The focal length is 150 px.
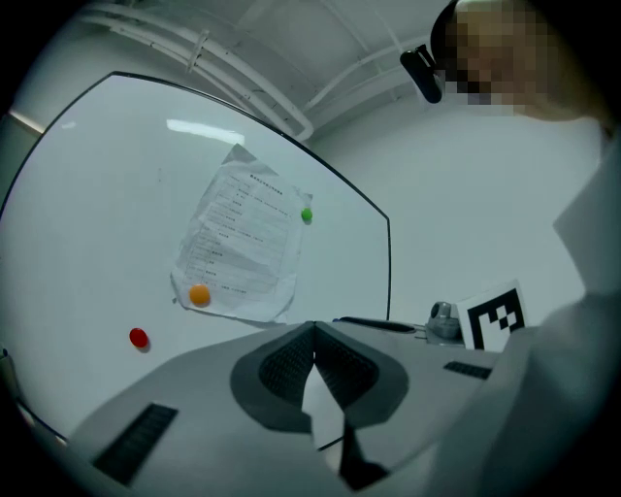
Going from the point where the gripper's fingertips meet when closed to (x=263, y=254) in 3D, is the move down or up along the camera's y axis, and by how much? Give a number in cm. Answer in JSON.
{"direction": "up", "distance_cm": 4.3}

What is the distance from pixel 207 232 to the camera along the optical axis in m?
0.205

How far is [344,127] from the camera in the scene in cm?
154.0

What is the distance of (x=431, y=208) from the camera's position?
69.2 cm

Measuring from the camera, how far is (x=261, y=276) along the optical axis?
251 millimetres

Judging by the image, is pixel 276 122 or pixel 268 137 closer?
pixel 268 137

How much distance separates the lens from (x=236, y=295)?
0.719 feet

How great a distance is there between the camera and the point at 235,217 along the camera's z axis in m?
0.238

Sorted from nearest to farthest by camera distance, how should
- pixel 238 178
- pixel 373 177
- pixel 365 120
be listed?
pixel 238 178 → pixel 373 177 → pixel 365 120

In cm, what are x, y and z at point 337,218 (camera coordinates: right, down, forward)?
(7.4, -8.5, 40.5)

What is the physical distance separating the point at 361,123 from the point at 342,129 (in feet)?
0.960

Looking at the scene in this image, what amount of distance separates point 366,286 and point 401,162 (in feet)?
3.397

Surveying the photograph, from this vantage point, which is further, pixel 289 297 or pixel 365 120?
pixel 365 120

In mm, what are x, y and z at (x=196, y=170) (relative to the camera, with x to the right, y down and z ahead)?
(-205, -141, 203)

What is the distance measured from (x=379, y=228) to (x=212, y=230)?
0.561m

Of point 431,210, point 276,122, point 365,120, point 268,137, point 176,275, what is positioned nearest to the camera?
point 176,275

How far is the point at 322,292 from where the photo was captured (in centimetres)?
32.8

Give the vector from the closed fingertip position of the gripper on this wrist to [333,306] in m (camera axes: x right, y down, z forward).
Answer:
(0.046, 0.086, 0.231)

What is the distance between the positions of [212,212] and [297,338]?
0.236 m

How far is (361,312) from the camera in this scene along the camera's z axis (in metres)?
0.400

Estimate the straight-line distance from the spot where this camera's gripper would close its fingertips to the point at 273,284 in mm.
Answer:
171

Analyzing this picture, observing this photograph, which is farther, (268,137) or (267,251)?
(268,137)

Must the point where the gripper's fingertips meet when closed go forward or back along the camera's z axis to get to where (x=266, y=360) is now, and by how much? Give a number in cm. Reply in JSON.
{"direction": "back", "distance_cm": 5.7}

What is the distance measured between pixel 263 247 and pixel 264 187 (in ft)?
0.404

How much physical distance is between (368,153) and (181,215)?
1457mm

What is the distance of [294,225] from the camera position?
0.314m

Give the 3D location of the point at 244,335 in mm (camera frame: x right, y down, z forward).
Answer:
(-112, 145, 212)
